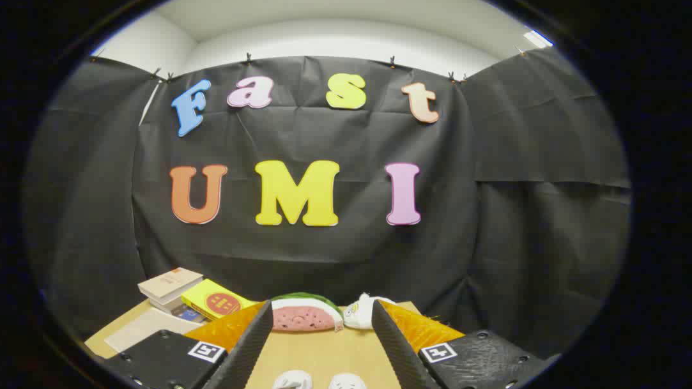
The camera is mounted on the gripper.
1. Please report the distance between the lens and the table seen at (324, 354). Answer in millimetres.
397
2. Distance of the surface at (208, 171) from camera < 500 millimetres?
No.
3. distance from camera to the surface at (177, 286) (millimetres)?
473
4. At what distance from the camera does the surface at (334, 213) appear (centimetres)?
84.4
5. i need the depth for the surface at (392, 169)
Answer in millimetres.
900
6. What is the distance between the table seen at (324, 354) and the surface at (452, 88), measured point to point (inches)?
60.9
